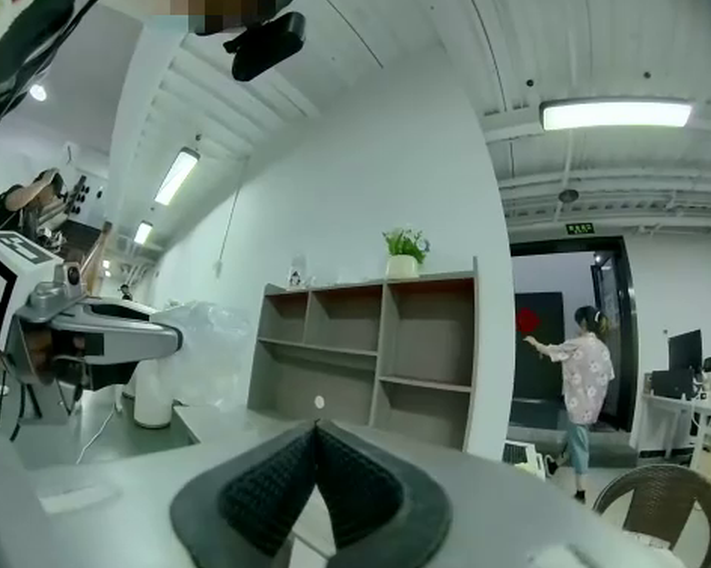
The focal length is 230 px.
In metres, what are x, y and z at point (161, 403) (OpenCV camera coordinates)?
(-1.334, 0.829, 1.112)

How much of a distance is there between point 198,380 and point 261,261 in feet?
4.282

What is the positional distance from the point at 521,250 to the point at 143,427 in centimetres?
463.6

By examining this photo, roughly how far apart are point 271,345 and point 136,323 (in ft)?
3.181

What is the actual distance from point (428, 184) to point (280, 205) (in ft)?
3.148

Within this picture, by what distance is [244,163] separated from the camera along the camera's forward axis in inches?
84.12

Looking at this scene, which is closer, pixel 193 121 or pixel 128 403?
pixel 128 403

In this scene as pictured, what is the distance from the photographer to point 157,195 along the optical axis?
203.9 centimetres

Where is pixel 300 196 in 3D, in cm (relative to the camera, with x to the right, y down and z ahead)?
(-32.1, -53.8, 132.4)

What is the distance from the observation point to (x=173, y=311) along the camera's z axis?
0.505ft

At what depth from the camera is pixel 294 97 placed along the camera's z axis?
1.371 m

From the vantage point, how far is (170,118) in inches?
58.98

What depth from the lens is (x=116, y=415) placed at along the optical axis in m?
0.953

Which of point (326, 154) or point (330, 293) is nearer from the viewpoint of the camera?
point (330, 293)

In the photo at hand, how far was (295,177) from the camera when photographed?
4.676 ft

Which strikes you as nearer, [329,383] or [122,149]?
[329,383]

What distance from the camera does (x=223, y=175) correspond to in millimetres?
2383
